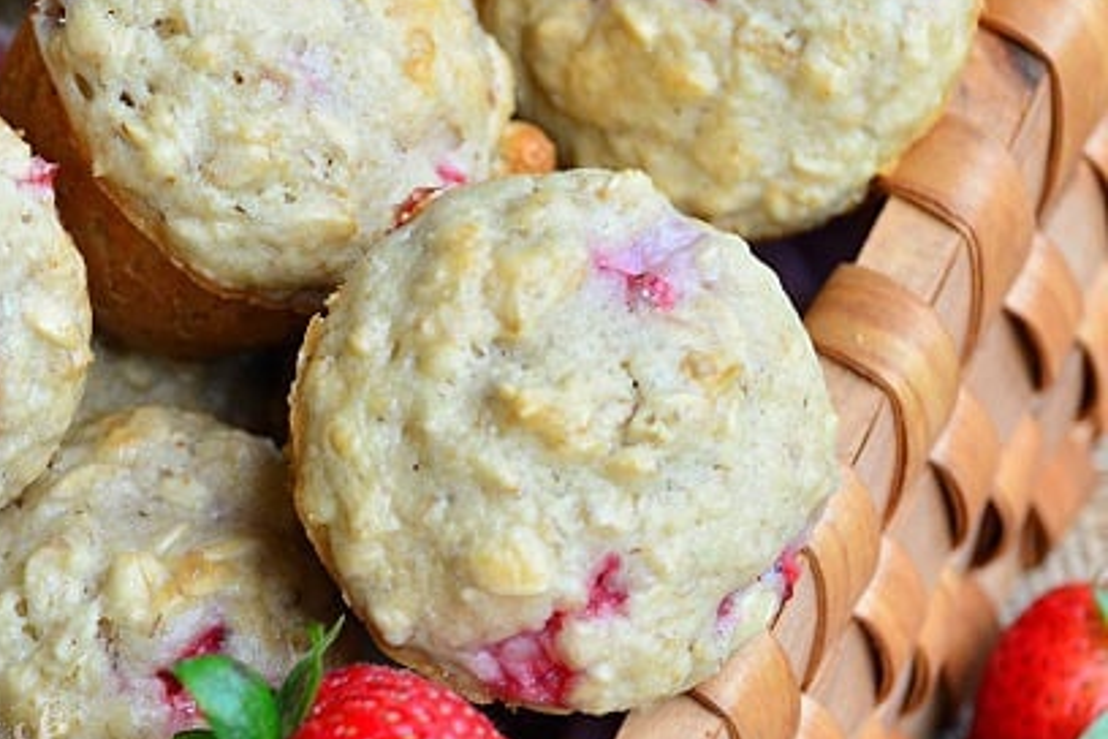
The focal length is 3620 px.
How much deeper does pixel <541, 44> sit in the image than the mini muffin at <563, 441>? I need it in cm. Tell me briefly. Estimated 5.9 centimetres.
Estimate the camera's range to pixel <80, 517>. I need it in cm. Tell me briefly. 35.6 centimetres or so.
What's the depth to pixel <191, 6>? I need it in cm. Tell me briefly. About 35.0 centimetres from the camera.
What's the range from the camera to pixel <473, 96>? I need it in cm. Tell me briefly. 36.4 centimetres.
